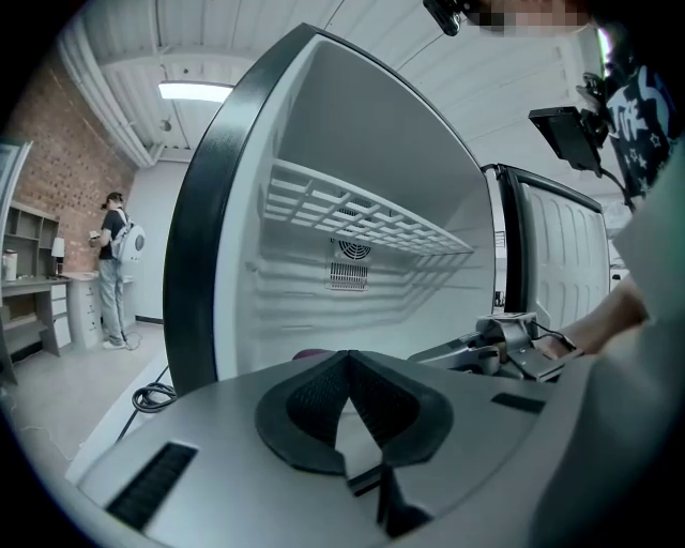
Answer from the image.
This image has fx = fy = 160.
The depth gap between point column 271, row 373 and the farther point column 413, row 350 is 29 centimetres.
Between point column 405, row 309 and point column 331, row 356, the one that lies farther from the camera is point column 405, row 309.
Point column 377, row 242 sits 30 centimetres from the camera.
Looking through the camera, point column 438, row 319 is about 33 centimetres away.
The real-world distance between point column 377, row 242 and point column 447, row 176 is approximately 20 centimetres.
